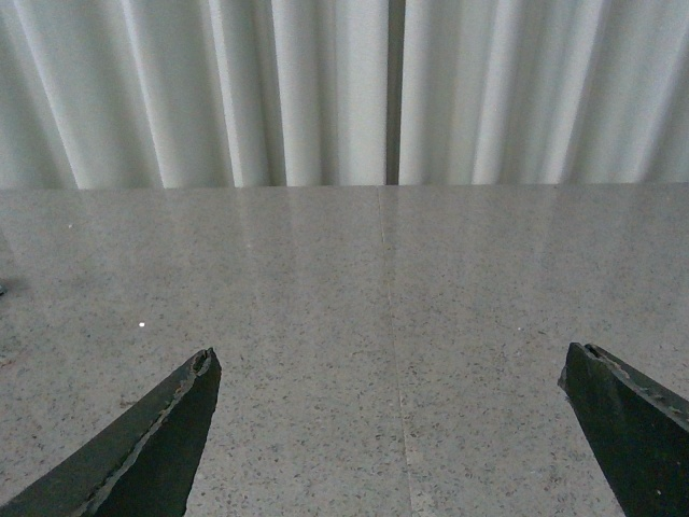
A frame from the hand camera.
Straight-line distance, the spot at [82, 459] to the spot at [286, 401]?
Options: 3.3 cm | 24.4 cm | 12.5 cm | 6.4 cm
24.4 cm
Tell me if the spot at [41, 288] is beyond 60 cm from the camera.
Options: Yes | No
No
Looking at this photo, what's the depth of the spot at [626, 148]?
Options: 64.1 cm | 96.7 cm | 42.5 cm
64.1 cm
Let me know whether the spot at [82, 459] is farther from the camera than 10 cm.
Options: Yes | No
No
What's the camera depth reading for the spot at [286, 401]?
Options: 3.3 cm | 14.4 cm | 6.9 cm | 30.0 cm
30.0 cm
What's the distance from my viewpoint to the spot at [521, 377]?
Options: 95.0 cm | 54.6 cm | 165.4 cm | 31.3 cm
31.3 cm
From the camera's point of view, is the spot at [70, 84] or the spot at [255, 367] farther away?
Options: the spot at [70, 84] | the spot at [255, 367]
the spot at [70, 84]
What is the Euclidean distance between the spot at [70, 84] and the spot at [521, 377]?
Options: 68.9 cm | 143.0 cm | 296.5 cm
68.9 cm
